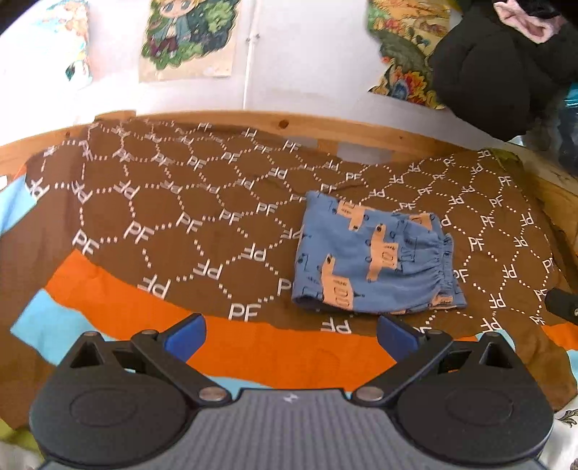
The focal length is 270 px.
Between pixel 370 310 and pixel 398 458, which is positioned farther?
pixel 370 310

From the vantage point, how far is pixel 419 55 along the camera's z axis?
51.7 cm

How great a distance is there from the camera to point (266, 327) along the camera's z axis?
0.255 m

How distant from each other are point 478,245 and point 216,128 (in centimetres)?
56.5

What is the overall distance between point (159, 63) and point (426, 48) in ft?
2.336

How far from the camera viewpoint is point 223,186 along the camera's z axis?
17.23 inches

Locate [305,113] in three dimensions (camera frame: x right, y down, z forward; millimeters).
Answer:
(30, -313, 561)

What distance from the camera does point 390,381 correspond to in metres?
0.065

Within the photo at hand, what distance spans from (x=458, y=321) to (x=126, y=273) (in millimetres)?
389

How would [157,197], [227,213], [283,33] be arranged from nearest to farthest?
[157,197]
[227,213]
[283,33]

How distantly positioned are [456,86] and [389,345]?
1.665 ft

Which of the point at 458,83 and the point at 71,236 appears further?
the point at 458,83

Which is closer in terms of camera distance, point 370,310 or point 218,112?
point 370,310

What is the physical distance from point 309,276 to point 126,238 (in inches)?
8.54

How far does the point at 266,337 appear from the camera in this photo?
9.58 inches

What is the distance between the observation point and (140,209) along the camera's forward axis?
303 millimetres

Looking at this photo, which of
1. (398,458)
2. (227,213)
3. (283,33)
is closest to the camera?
(398,458)

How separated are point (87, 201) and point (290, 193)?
33.9cm

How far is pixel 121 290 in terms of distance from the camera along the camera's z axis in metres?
0.232

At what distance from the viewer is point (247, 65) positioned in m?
0.535

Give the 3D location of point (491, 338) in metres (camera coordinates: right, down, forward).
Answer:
(0.078, 0.035, 0.080)

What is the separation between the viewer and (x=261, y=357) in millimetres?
222

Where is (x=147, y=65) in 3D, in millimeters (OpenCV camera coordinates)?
(-380, -483, 500)
